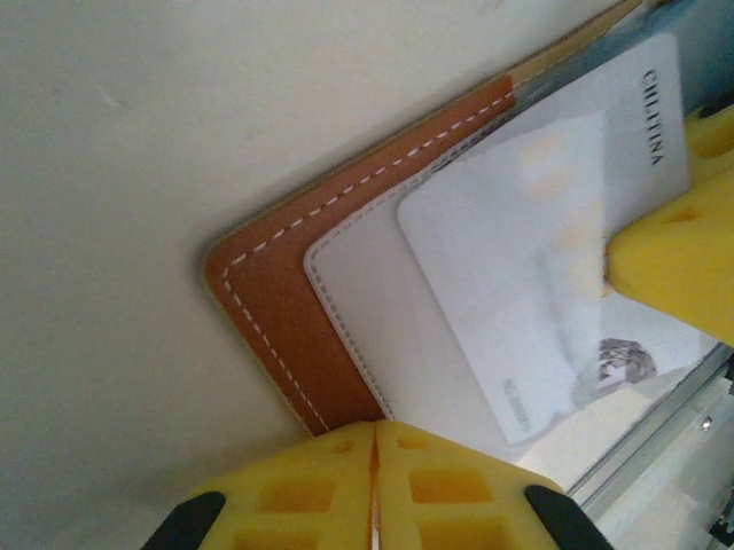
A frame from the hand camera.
> Judging by depth only, is the card at (539, 264) nearer to the viewer than the point at (227, 328)? Reply YES or NO.
NO
> How far is the point at (617, 28) from me, looking through this camera in cm? Round it. Spell it out.
Nine centimetres
> I want to know how far the point at (265, 210) is from the camera. Use cm. Round it. Spell it out.
Six centimetres
> Let me check the distance from the point at (348, 78) to the wallet at (293, 309). Use cm. Round it. Spell it out.
Four centimetres
> Length of the straight line joining the point at (47, 484) and the card at (539, 264) in cm? Round it. Spell it out.
Nine centimetres
